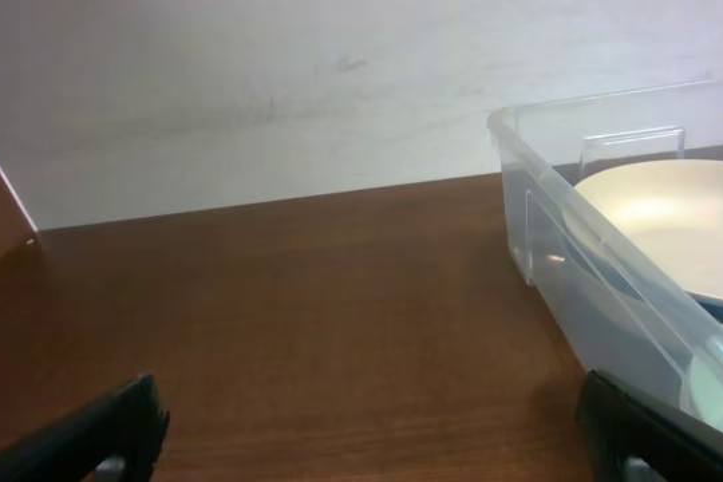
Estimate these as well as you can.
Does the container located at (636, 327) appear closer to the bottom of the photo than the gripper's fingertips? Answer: no
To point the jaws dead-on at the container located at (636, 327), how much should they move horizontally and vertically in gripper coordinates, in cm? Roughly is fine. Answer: 12 right / 5 down
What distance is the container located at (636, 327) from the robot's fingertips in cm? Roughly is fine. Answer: 16
